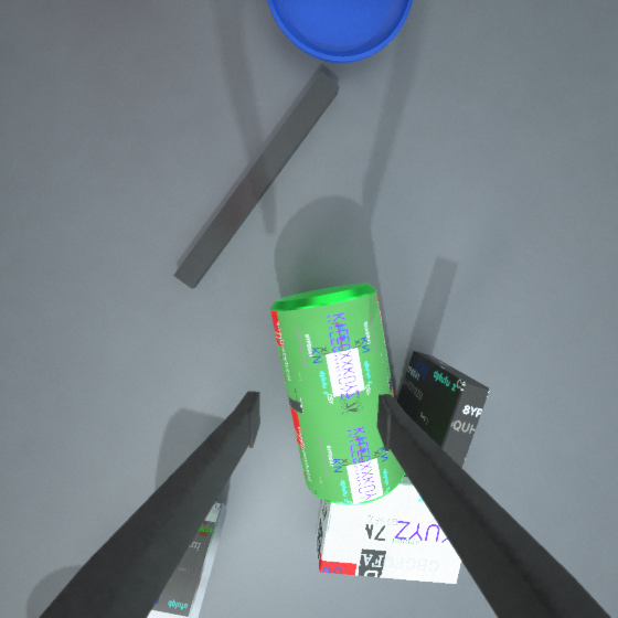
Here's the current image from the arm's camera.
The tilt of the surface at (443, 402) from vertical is 0 degrees.
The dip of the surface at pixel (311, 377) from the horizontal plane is 30 degrees.
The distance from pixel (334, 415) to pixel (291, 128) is 18.1 cm.
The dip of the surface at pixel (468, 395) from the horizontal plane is 1 degree.
